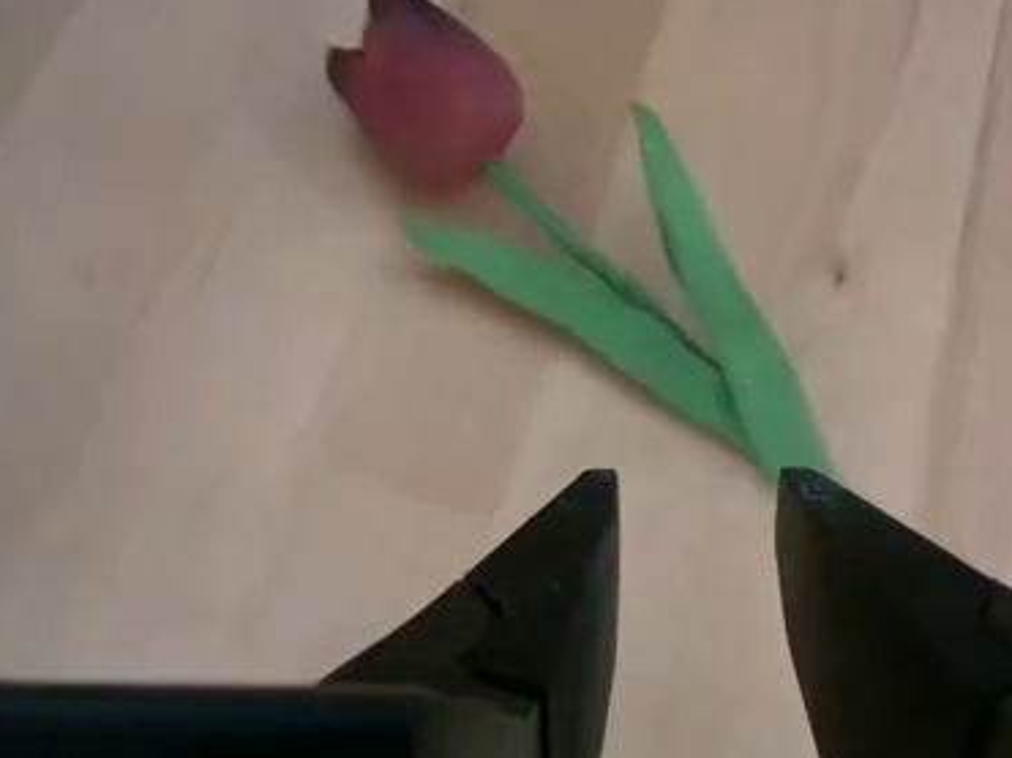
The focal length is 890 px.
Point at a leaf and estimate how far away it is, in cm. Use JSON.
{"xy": [541, 282], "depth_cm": 21.1}
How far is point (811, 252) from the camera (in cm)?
23.2
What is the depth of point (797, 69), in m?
0.247
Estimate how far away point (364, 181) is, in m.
0.221
